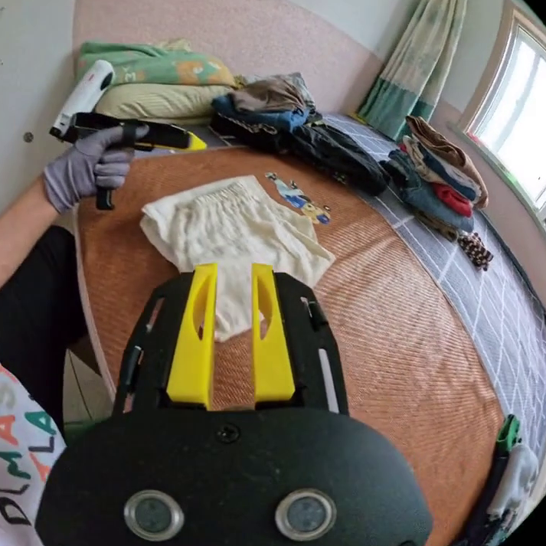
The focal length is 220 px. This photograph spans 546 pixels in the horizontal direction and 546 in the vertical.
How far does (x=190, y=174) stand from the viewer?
0.483 metres

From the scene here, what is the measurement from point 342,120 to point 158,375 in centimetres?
206.3

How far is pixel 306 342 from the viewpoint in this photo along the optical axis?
79mm

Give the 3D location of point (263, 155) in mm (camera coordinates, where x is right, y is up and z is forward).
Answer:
(-25, 386, 653)

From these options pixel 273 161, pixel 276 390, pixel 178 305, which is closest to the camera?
pixel 276 390

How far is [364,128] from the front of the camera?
1.634 metres

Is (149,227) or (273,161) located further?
(273,161)

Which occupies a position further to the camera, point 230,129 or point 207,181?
point 230,129

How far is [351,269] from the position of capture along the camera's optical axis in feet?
1.529

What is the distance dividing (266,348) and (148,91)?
89.6 centimetres

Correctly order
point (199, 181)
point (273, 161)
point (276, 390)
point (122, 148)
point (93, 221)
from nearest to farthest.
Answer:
point (276, 390)
point (122, 148)
point (93, 221)
point (199, 181)
point (273, 161)

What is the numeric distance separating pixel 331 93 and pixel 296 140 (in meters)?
1.497

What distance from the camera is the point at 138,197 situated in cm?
38.7

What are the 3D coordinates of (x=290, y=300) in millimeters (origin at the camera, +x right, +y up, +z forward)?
(8, -12, 96)

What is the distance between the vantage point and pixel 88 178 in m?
0.211

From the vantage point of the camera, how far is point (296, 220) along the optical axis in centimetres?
45.5

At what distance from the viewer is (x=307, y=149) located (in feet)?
2.178

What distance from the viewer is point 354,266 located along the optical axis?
0.474 m

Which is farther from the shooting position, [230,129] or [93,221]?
[230,129]

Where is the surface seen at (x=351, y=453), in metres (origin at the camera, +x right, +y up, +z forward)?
(0.022, -0.046, 0.043)

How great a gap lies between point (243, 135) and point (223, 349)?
0.686m

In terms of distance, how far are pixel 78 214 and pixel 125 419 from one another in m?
0.469

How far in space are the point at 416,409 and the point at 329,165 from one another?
724mm
